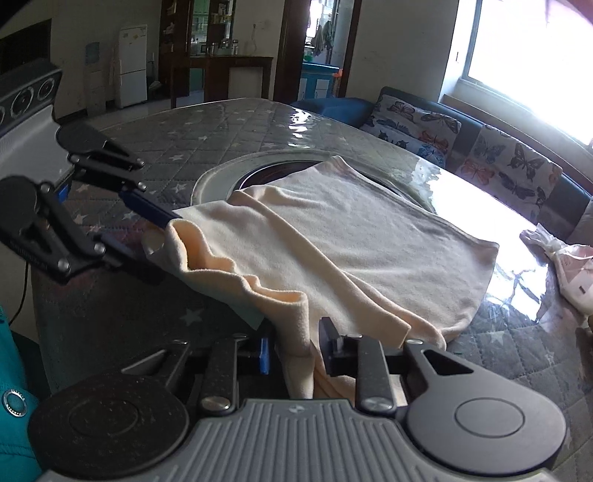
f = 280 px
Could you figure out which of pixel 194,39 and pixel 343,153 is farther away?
Pixel 194,39
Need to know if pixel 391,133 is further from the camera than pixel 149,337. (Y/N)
Y
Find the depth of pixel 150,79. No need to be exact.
About 3.50 metres
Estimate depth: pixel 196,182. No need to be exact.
About 0.34 metres
